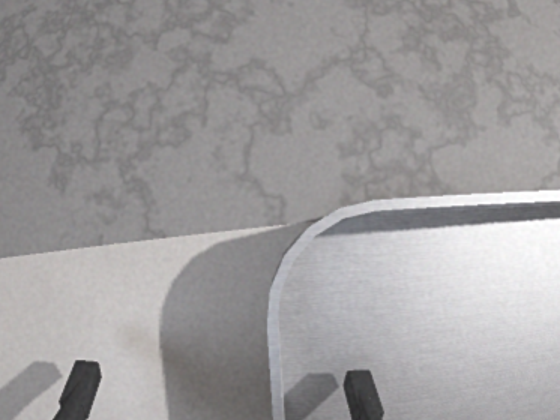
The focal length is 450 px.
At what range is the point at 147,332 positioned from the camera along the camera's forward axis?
0.150 meters

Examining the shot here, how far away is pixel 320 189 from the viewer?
6.05 inches

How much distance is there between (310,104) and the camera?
0.156 m

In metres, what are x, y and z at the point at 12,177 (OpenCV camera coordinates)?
(-0.105, -0.015, 0.154)

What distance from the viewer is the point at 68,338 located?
149 millimetres

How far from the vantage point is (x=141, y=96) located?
156 millimetres

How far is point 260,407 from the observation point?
148 millimetres

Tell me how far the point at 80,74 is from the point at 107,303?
0.295 ft

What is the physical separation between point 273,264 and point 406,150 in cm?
6.2

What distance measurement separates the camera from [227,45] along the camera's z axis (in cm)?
15.8

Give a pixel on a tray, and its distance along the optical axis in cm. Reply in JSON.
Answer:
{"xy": [527, 386], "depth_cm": 14.5}

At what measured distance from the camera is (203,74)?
0.157 meters

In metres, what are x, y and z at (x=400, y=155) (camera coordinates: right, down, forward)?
(0.043, -0.020, 0.155)

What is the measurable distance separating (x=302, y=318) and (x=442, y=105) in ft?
0.304

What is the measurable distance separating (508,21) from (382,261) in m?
0.115
